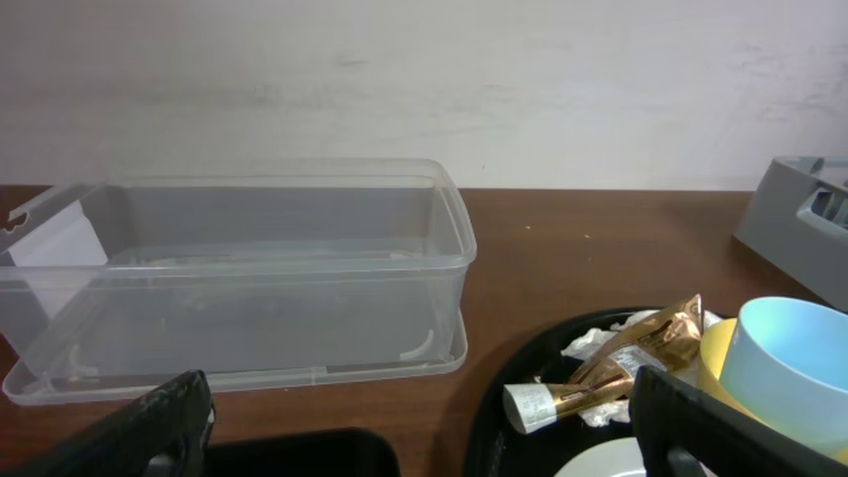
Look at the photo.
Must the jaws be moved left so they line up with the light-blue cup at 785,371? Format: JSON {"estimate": false}
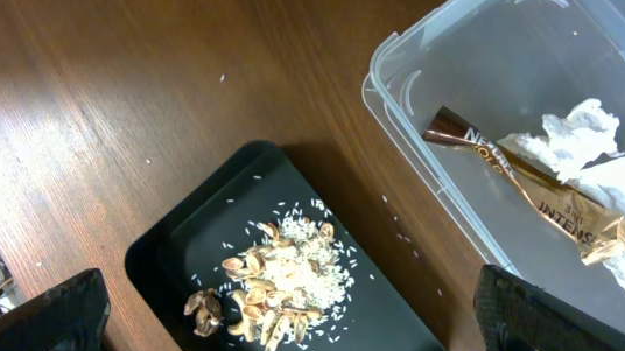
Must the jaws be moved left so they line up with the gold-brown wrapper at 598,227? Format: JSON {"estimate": false}
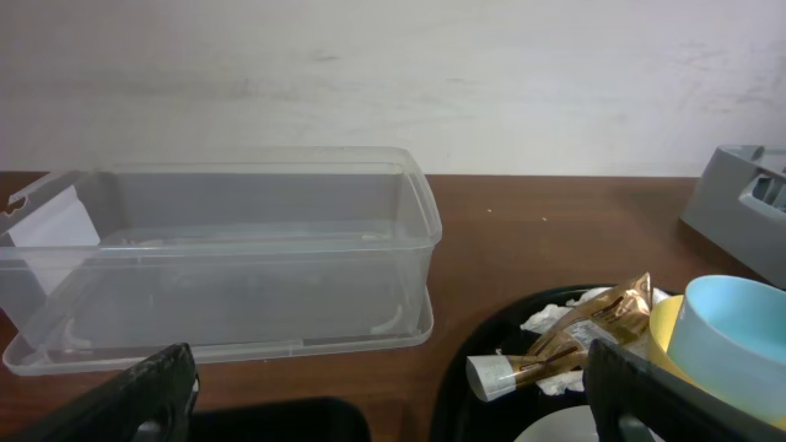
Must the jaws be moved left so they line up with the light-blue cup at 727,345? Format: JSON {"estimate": false}
